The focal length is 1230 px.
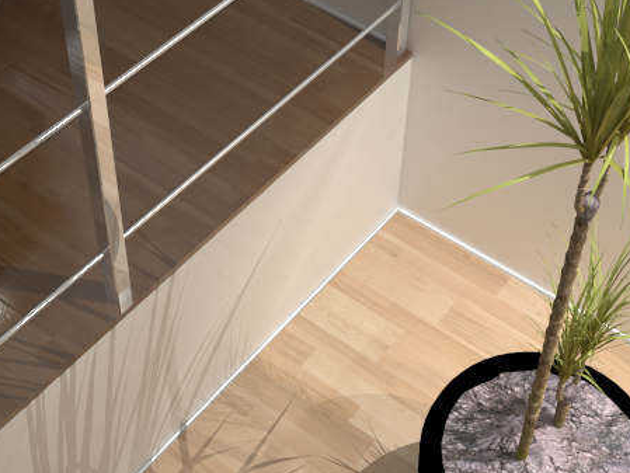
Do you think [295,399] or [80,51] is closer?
[80,51]

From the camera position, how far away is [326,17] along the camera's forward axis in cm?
242

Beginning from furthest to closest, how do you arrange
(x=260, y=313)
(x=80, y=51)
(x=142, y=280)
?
(x=260, y=313), (x=142, y=280), (x=80, y=51)

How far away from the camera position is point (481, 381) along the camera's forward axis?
203 cm

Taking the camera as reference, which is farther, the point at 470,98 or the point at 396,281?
the point at 396,281

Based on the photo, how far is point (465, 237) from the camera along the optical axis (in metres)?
2.62

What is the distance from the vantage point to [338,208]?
2.44 meters

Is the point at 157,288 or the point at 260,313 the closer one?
the point at 157,288

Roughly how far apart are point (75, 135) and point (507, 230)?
2.93 feet

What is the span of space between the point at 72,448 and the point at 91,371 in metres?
0.15

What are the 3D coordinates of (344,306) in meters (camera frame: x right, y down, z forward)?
(0.06, 0.14, 2.52)

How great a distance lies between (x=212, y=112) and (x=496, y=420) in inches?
29.3

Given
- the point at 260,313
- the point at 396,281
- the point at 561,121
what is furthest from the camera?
the point at 396,281

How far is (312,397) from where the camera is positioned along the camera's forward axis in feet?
7.82

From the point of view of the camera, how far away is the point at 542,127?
2.26 m

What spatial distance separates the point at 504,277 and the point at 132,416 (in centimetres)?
85

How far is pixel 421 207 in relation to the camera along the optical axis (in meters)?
2.65

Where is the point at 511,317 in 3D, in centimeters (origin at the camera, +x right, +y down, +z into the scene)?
(40, 16, 251)

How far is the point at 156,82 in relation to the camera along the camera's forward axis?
2.28m

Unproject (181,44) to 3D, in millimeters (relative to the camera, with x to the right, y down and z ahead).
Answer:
(-256, -370, 2355)

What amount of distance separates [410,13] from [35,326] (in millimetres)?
899

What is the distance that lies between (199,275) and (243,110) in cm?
33

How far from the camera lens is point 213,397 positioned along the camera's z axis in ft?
7.79
